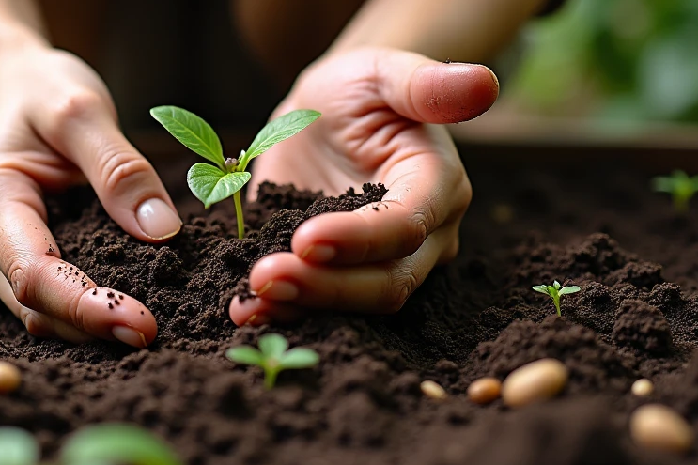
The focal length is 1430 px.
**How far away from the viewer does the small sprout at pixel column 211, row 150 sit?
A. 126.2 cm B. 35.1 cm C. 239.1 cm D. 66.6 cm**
D

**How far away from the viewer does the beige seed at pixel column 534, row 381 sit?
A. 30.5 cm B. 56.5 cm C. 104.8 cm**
B

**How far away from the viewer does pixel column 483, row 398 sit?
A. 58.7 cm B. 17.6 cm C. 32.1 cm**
A

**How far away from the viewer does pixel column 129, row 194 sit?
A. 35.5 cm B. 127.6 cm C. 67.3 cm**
C

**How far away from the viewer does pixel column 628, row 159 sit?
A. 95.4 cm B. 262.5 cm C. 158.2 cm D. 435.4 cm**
A

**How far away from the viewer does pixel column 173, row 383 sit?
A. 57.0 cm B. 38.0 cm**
A

